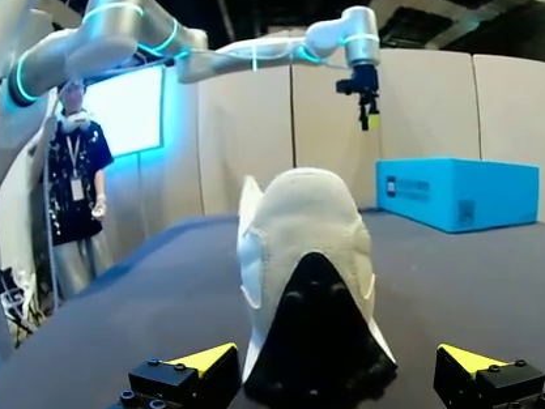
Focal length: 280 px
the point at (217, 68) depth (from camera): 745mm.
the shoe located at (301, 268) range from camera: 113mm.
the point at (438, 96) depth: 1727mm.
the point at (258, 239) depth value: 127mm.
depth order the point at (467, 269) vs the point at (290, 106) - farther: The point at (290, 106).
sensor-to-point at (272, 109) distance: 1759mm.
